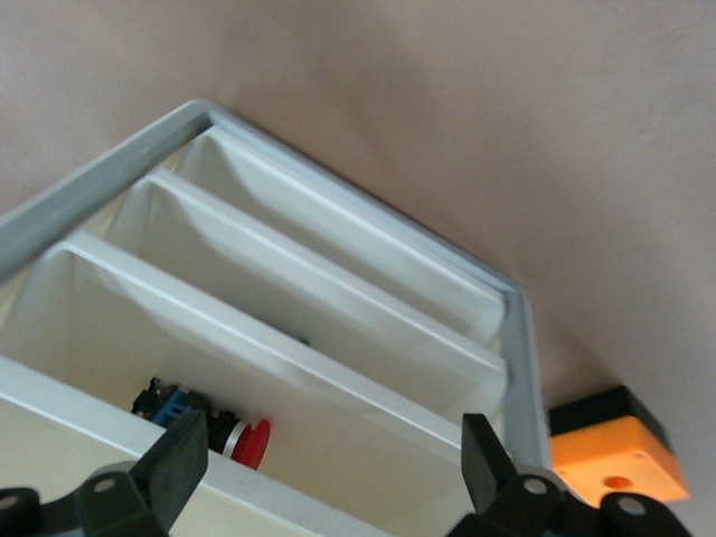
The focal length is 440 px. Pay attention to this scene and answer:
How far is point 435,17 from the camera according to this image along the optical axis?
247mm

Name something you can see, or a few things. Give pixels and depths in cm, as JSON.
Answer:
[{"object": "red-capped button", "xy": [244, 439], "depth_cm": 25.0}]

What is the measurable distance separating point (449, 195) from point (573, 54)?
11.2 cm

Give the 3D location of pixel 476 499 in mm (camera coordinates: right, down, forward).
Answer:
(35, 69, 131)

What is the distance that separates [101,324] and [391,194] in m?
0.205

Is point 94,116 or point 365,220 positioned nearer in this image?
point 365,220

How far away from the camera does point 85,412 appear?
161 millimetres

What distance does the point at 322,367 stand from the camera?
0.217 m

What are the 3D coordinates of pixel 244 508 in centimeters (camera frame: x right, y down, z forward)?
(-4.5, 9.0, 16.4)

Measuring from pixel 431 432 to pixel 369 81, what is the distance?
0.214 m

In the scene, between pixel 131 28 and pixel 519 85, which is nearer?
pixel 519 85

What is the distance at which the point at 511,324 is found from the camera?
0.314 metres

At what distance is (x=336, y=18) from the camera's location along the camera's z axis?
10.24 inches

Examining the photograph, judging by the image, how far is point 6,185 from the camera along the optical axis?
0.419 meters

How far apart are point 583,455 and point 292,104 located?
36.3cm

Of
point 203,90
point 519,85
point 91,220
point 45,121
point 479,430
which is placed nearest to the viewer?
point 479,430

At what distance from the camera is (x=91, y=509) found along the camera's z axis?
0.095 m

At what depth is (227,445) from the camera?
9.69 inches
